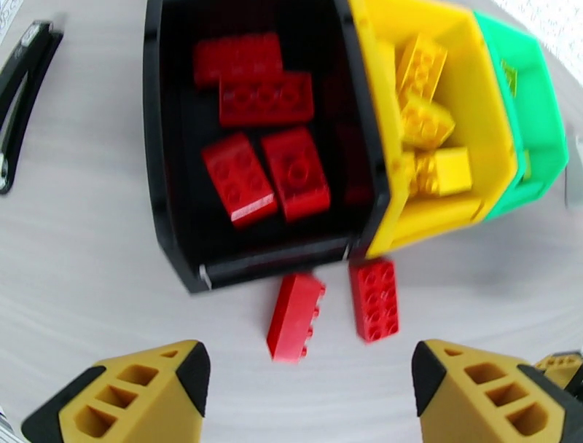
- Looking at this photo directly, which side of the picture is the yellow bin near 387,23 on, left or right?
- Right
- For someone behind the camera facing the same way, is the yellow bin near 387,23 on their left-hand side?
- No
